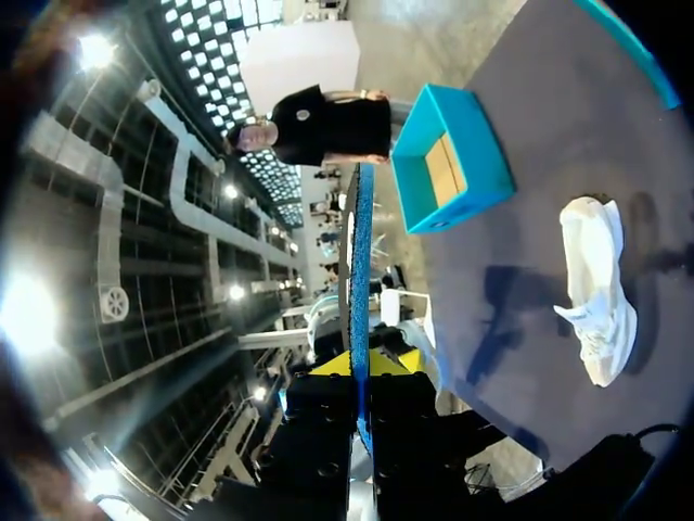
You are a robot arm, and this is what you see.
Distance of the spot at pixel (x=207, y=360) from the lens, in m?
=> 4.43
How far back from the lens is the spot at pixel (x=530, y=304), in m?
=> 0.39
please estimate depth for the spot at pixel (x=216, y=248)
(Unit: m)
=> 5.52
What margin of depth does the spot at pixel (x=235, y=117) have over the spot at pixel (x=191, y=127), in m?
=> 0.83
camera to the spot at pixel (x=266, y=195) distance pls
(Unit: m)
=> 7.38
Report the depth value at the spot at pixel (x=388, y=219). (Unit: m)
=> 3.92
